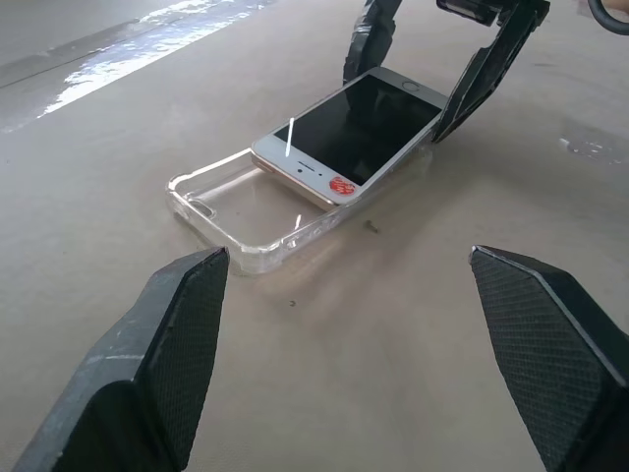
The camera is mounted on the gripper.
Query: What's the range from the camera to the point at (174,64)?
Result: about 9.7 inches
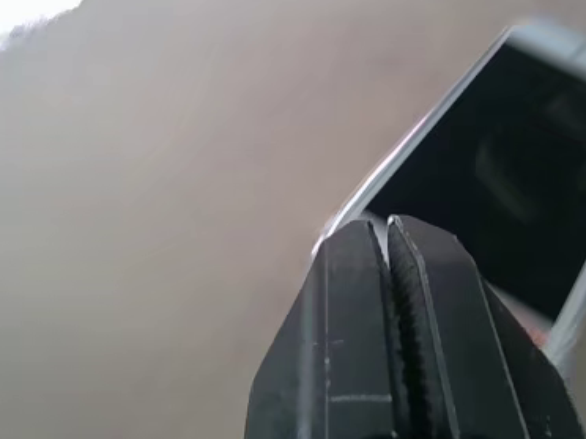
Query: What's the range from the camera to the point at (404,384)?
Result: about 2.5 inches
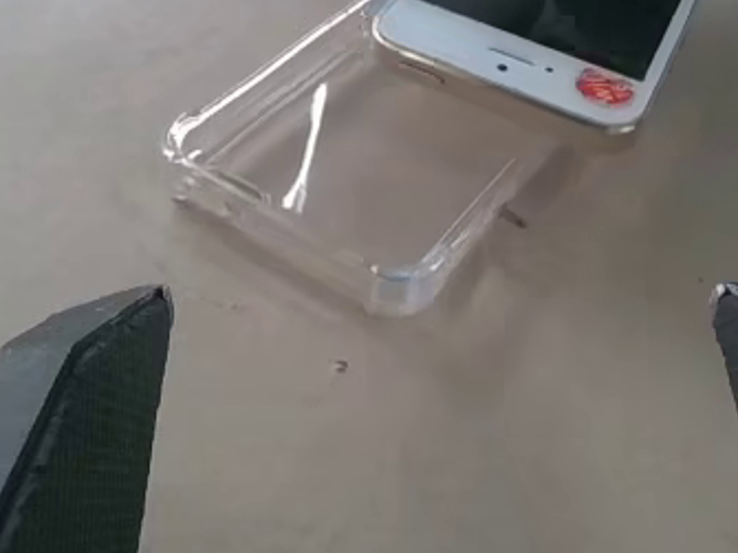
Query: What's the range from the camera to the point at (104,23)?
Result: about 7.8 inches
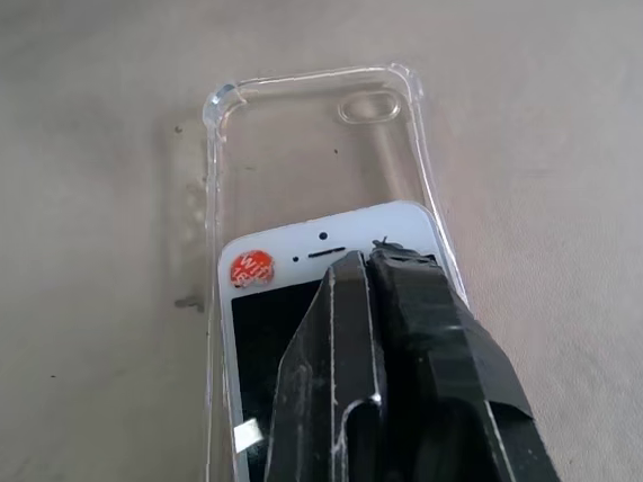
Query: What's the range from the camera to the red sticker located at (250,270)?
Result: about 4.4 inches
